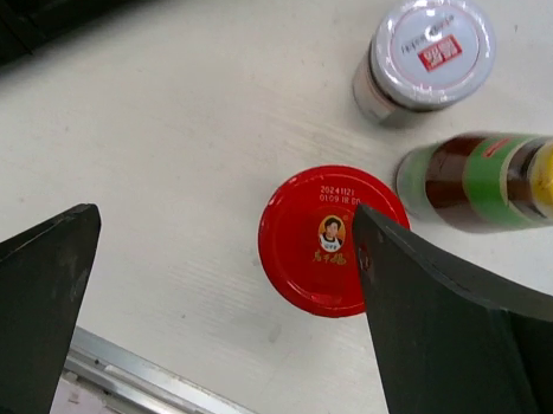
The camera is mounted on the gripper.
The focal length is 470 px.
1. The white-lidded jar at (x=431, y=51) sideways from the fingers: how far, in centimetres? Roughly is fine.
right by 10 cm
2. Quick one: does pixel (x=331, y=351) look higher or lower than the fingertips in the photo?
lower
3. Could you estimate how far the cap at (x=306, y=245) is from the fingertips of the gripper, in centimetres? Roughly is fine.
6 cm
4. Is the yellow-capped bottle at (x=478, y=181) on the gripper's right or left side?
right
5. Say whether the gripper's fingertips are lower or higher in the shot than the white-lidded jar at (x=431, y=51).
lower
